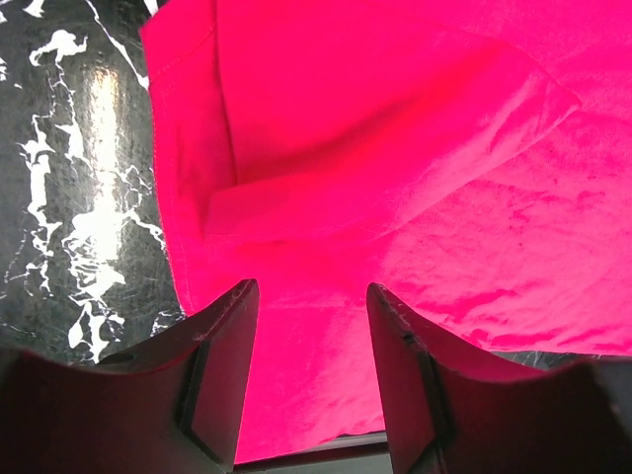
<question>Checking: how far is the cloth at pixel (395, 178) from my camera right now? Tell me briefly.</question>
<answer>The depth is 191 millimetres.</answer>
<question>Please say whether the cloth at pixel (395, 178) lies to the right of the robot's hand. Return a boolean.</question>
<answer>true</answer>
